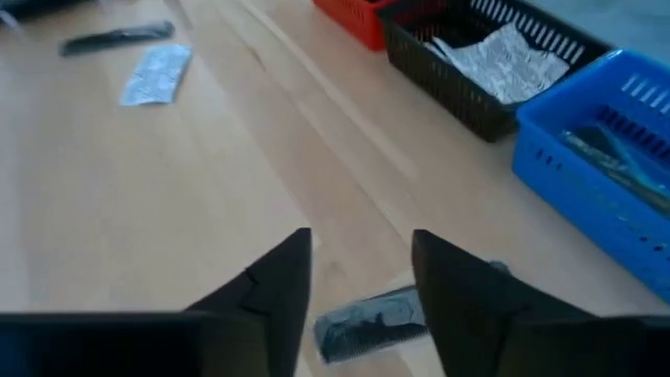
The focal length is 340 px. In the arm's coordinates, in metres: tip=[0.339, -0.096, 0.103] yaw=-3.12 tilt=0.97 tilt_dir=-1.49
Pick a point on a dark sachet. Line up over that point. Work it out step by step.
Dark sachet: at (369, 316)
Where the gripper would land: (368, 326)
Gap right in the image ≈ 0.001 m
Gap up in the image ≈ 0.005 m
Image right, in the arm's axes = (cos(yaw), sin(yaw)) = (cos(-3.12), sin(-3.12)) = (-1.000, -0.022)
Image up, in the arm's axes = (-sin(yaw), cos(yaw)) = (0.022, -1.000)
Move = gap right · image right + gap up · image up = 0.001 · (-1.000, -0.022) + 0.005 · (0.022, -1.000) = (-0.001, -0.005) m
Target = tip + move = (0.339, -0.096) + (-0.001, -0.005) = (0.338, -0.101) m
Distance to move = √((-0.001)² + (-0.005)²) = 0.005 m
Lined up before moving (within 0.02 m)? 0.005 < 0.02, so yes
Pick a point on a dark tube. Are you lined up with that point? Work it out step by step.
Dark tube: at (115, 39)
Where the gripper would land: (368, 326)
Gap right in the image ≈ -0.274 m
Gap up in the image ≈ 0.318 m
Image right, in the arm's axes = (cos(yaw), sin(yaw)) = (cos(-3.12), sin(-3.12)) = (-1.000, -0.022)
Image up, in the arm's axes = (-sin(yaw), cos(yaw)) = (0.022, -1.000)
Move = gap right · image right + gap up · image up = -0.274 · (-1.000, -0.022) + 0.318 · (0.022, -1.000) = (0.281, -0.312) m
Target = tip + move = (0.339, -0.096) + (0.281, -0.312) = (0.620, -0.408) m
Distance to move = √(0.281² + (-0.312)²) = 0.420 m
Lined up (within 0.02 m)? 0.420 ≥ 0.02, so no
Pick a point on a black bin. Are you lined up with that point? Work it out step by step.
Black bin: at (484, 64)
Where the gripper would land: (368, 326)
Gap right in the image ≈ 0.118 m
Gap up in the image ≈ 0.219 m
Image right, in the arm's axes = (cos(yaw), sin(yaw)) = (cos(-3.12), sin(-3.12)) = (-1.000, -0.022)
Image up, in the arm's axes = (-sin(yaw), cos(yaw)) = (0.022, -1.000)
Move = gap right · image right + gap up · image up = 0.118 · (-1.000, -0.022) + 0.219 · (0.022, -1.000) = (-0.113, -0.222) m
Target = tip + move = (0.339, -0.096) + (-0.113, -0.222) = (0.226, -0.318) m
Distance to move = √((-0.113)² + (-0.222)²) = 0.249 m
Lined up (within 0.02 m)? 0.249 ≥ 0.02, so no
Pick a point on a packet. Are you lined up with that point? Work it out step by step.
Packet: at (157, 72)
Where the gripper would land: (368, 326)
Gap right in the image ≈ -0.203 m
Gap up in the image ≈ 0.249 m
Image right, in the arm's axes = (cos(yaw), sin(yaw)) = (cos(-3.12), sin(-3.12)) = (-1.000, -0.022)
Image up, in the arm's axes = (-sin(yaw), cos(yaw)) = (0.022, -1.000)
Move = gap right · image right + gap up · image up = -0.203 · (-1.000, -0.022) + 0.249 · (0.022, -1.000) = (0.208, -0.245) m
Target = tip + move = (0.339, -0.096) + (0.208, -0.245) = (0.547, -0.341) m
Distance to move = √(0.208² + (-0.245)²) = 0.321 m
Lined up (within 0.02 m)? 0.321 ≥ 0.02, so no
